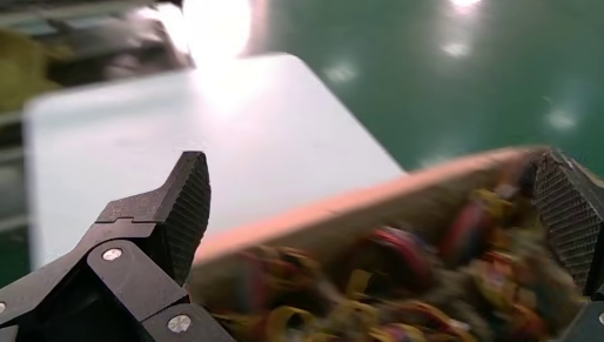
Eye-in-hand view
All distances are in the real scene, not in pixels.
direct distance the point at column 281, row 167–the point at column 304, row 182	6 centimeters
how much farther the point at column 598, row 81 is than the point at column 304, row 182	152 centimeters
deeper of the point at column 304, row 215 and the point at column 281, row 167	the point at column 281, row 167
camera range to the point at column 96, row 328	10 centimeters
